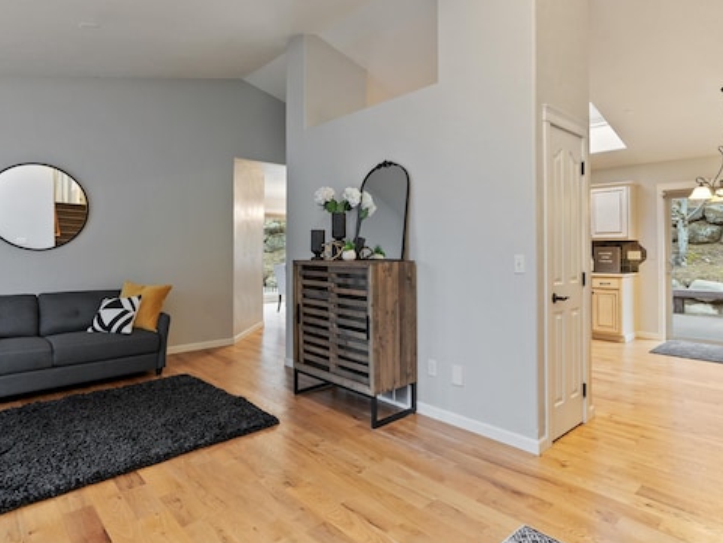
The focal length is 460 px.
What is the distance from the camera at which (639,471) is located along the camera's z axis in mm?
2440

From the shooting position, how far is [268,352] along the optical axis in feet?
17.3

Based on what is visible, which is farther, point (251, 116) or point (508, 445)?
point (251, 116)

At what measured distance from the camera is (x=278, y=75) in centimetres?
533

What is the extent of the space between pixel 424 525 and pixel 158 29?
13.3 feet

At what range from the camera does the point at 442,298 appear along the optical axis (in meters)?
3.15

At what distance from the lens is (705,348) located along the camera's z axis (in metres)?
5.33

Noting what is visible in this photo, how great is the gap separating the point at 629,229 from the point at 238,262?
512 centimetres

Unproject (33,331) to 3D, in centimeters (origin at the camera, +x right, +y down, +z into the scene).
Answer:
(-294, 54, 418)

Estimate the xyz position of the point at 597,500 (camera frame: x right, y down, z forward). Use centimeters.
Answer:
(111, 107, 217)

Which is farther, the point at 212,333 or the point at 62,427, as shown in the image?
the point at 212,333

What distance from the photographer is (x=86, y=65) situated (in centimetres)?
435

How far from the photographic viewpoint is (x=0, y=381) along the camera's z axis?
355cm

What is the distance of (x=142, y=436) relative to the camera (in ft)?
9.53

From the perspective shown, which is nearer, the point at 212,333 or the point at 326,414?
the point at 326,414

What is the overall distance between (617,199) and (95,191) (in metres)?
6.30

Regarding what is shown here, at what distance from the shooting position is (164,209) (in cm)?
523

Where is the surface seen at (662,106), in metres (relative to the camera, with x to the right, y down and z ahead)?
(3.00, -1.65, 4.44)

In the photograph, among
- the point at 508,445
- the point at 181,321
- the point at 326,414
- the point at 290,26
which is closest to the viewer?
the point at 508,445

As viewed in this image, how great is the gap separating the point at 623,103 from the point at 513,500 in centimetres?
411

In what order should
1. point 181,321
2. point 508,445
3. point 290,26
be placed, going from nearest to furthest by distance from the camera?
1. point 508,445
2. point 290,26
3. point 181,321

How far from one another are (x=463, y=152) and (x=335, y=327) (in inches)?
59.7

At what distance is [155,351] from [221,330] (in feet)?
4.41
